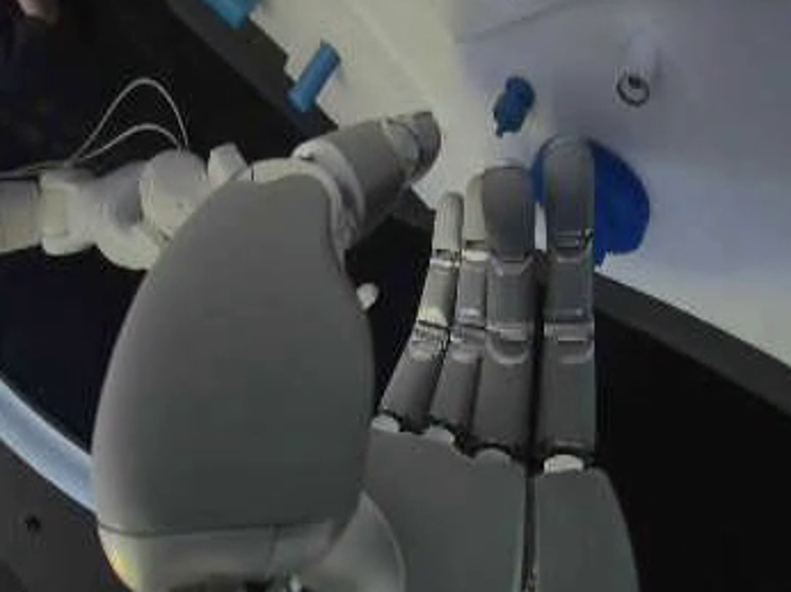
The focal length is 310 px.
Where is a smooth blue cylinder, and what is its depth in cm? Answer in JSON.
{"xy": [316, 72], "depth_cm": 17.6}
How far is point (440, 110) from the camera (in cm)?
17.0
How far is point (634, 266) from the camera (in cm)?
13.4
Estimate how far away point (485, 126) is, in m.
0.152
